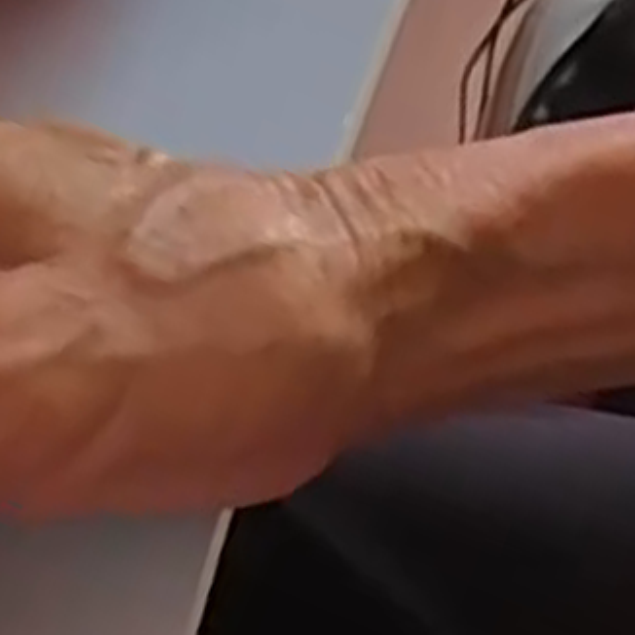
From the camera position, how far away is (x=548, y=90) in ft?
2.459

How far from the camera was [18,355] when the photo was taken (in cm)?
19.1

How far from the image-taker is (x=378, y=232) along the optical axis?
0.720 feet

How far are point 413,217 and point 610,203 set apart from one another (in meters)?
0.035

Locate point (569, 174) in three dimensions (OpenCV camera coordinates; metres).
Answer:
(0.040, -0.023, 0.233)

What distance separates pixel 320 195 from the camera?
0.223m

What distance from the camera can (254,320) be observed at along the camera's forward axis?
20.4 cm

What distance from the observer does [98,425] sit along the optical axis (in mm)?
197

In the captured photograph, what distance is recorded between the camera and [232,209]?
0.211 meters

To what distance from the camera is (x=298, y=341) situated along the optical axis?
0.682 feet

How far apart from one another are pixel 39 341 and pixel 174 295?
0.061 feet

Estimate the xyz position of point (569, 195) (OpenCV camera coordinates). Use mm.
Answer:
(40, -19, 233)

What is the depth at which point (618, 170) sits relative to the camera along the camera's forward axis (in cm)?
23.5

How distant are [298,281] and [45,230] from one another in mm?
35

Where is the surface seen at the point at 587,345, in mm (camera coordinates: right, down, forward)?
(45, 5, 247)

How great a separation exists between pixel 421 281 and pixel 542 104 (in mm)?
542

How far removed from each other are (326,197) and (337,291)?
18mm
